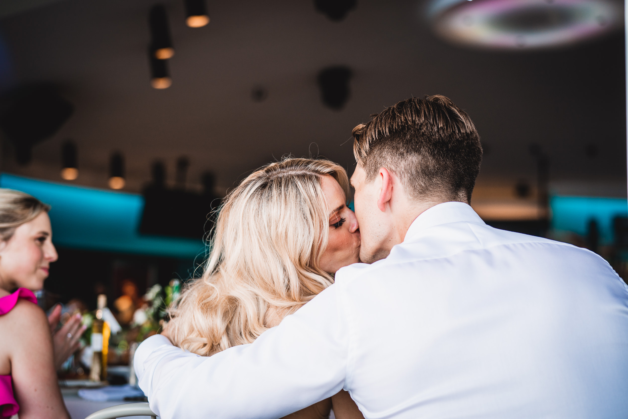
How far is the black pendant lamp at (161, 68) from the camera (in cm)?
444.5
